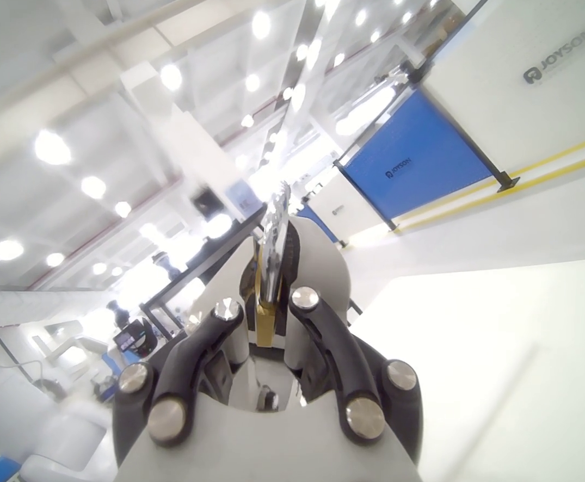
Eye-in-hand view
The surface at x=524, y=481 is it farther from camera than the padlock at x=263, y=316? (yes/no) yes
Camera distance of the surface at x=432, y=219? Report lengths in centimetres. The surface at x=432, y=219 lies at roughly 275.9 cm from the camera.
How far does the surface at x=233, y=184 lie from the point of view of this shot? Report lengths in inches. Measured from the camera, the surface at x=233, y=184 is 103.2 in away.
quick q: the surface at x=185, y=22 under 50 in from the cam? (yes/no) no
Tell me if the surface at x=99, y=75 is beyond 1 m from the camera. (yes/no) yes
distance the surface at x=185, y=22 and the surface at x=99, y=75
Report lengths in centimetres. The 3D distance between the surface at x=185, y=22 and the surface at x=99, y=75 comes to 95.5 cm.
